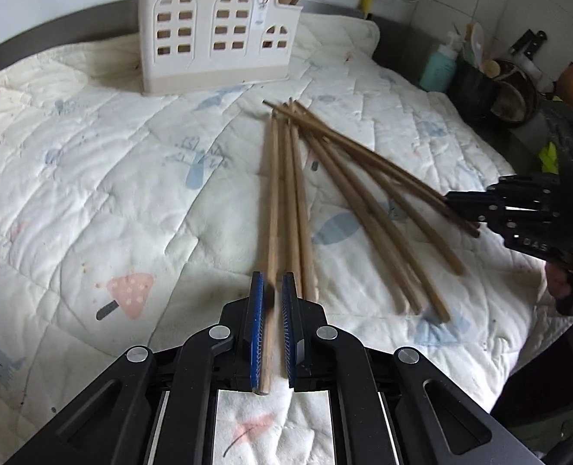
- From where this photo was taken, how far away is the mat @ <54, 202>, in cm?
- 14 cm.
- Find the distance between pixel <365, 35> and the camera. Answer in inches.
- 17 in.
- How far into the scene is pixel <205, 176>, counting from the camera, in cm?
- 18 cm.
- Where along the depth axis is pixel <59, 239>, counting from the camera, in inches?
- 5 in.
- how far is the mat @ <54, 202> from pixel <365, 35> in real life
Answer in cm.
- 59 cm.
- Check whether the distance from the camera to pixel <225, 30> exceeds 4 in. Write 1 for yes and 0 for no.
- 1
